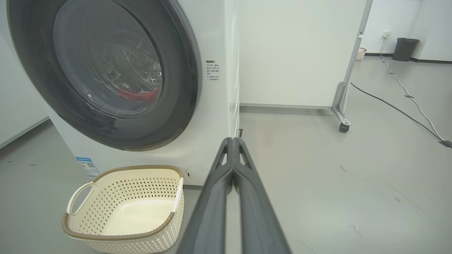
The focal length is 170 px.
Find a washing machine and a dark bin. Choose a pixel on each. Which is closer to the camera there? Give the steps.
Washing machine: at (129, 61), depth ≈ 46.4 cm
Dark bin: at (407, 44), depth ≈ 204.0 cm
Comparison: 46.4 < 204.0
Answer: washing machine
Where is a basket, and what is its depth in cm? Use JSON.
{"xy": [126, 219], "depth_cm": 56.9}
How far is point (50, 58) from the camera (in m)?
0.429
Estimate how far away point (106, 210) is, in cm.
54.9
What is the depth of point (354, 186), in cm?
65.4
